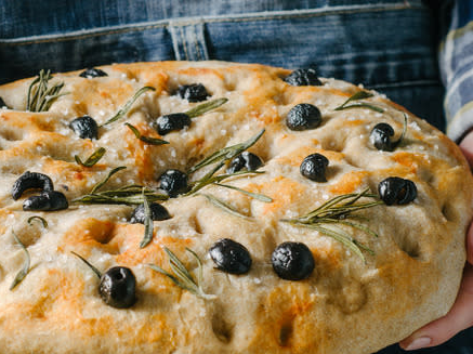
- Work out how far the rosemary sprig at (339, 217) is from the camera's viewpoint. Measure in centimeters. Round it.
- roughly 54 cm
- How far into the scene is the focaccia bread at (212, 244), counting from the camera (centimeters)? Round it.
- roughly 52 cm
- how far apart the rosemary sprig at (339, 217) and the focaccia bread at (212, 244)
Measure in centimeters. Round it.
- roughly 7 cm
